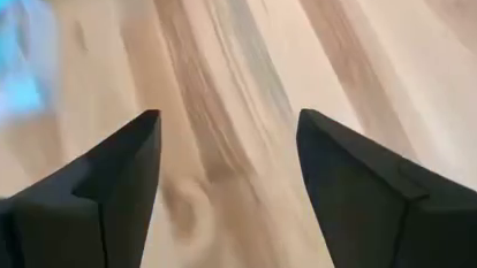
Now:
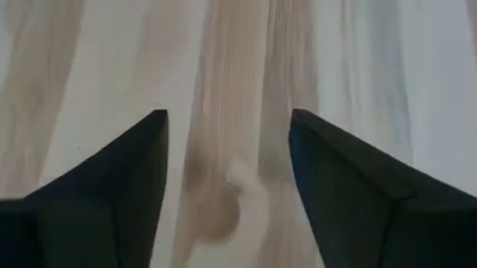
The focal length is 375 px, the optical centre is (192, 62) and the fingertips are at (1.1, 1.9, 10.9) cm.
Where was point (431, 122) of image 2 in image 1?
[302, 93]
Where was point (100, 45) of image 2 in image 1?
[79, 147]
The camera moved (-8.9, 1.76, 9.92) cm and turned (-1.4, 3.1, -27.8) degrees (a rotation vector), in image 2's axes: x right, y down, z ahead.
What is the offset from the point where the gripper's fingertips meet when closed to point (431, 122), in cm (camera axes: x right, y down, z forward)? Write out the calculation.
In image 1: (302, 93)
Lens distortion: small
With the camera's turn undone = (302, 93) rotated by (1.4, -3.1, 27.8) degrees = (256, 126)
Shift in x = 256 - 431 = -175 px
Pixels from centre = 256 - 192 = 64 px
Depth = (focal length × move right - pixels from centre × move ahead) / shift = (375 × (-8.9) - 64 × 9.92) / (-175) = (-3337.5 - 634.88) / (-175) = -3972.38 / (-175) = 22.7 cm
Right of the camera ≈ 14.7 cm
Down from the camera ≈ 3.7 cm
Offset = (right, down, depth) - fingertips = (14.7, 3.7, 22.7) - (1.1, 1.9, 10.9) = (13.6, 1.8, 11.8) cm
Would the fingertips close on that exact spot? no
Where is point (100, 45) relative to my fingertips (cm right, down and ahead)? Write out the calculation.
In image 1: (79, 147)
Lens distortion: small
With the camera's turn undone = (79, 147) rotated by (1.4, -3.1, 27.8) degrees = (33, 71)
Shift in x = 33 - 100 = -67 px
Pixels from centre = 33 - 192 = -159 px
Depth = (focal length × move right - pixels from centre × move ahead) / shift = (375 × (-8.9) - (-159) × 9.92) / (-67) = (-3337.5 - (-1577.28)) / (-67) = -1760.22 / (-67) = 26.3 cm
Right of the camera = (x - centre x) × depth / focal length = (100 - 192) × 26.3 / 375 = -6.5 cm
Down from the camera = (y - centre y) × depth / focal length = (45 - 62) × 26.3 / 375 = -1.2 cm
Offset = (right, down, depth) - fingertips = (-6.5, -1.2, 26.3) - (1.1, 1.9, 10.9) = (-7.6, -3.1, 15.4) cm
Would the fingertips close on that exact spot? no
